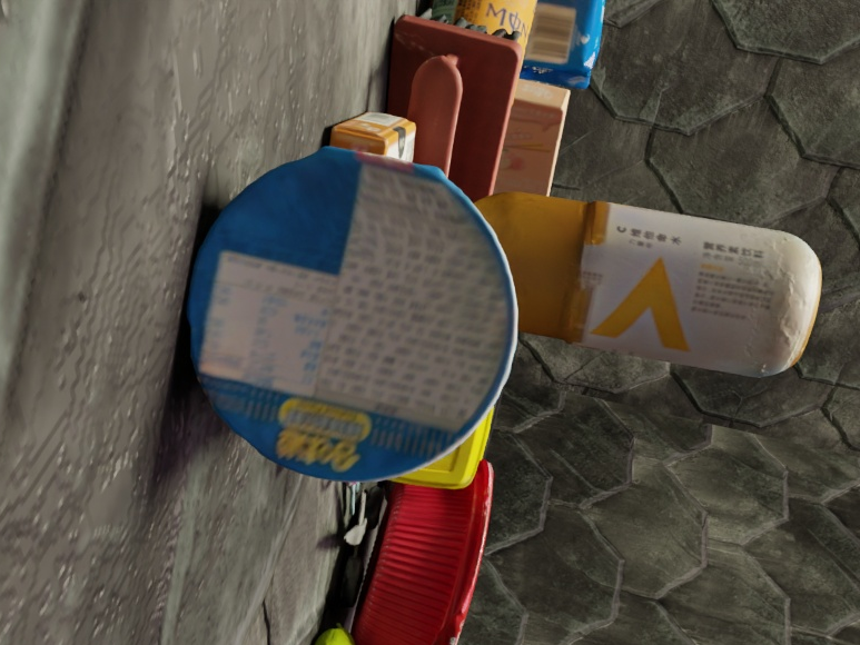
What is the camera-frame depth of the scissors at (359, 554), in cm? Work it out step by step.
Edges: (367, 485), (348, 609)
Actual size across the line of sight ≈ 8.6 cm
Apparent size = sqrt((367 - 348)^2 + (609 - 485)^2) = 125 px
Focal length ≈ 1020 px
Distance = focal length * actual size / apparent size = 1020 * 8.6 / 125 = 70.2 cm
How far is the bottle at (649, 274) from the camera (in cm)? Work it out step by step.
Edges: (487, 222), (822, 279)
Actual size across the line of sight ≈ 15.9 cm
Apparent size = sqrt((822 - 487)^2 + (279 - 222)^2) = 340 px
Distance = focal length * actual size / apparent size = 1020 * 15.9 / 340 = 47.7 cm
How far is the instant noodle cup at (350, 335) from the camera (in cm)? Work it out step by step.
Edges: (346, 149), (346, 482)
Actual size across the line of sight ≈ 11.5 cm
Apparent size = 482 - 149 = 333 px
Distance = focal length * actual size / apparent size = 1020 * 11.5 / 333 = 35.2 cm
